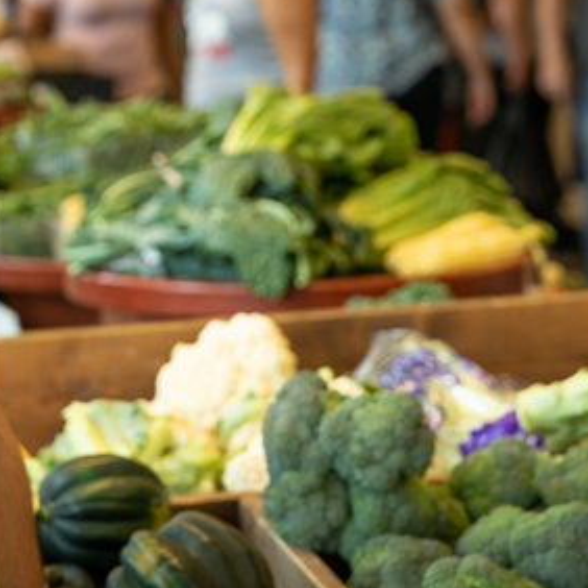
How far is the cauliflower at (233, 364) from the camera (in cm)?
291.2
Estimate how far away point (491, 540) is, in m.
2.039
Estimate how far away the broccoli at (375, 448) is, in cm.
205.9
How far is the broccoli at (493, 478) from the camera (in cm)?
222.7
